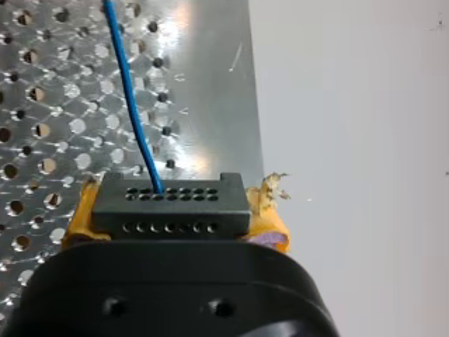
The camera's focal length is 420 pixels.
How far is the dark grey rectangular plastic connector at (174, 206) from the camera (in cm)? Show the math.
True size ≈ 4.3 cm
Edge pixels: (94, 206), (247, 206)
Size in the image = 247 - 94 = 153 px
Distance = focal length * true size / size in the image = 420 * 4.3 / 153 = 11.8 cm
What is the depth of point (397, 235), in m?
0.315
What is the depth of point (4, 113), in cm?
22.5
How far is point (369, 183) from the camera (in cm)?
30.3
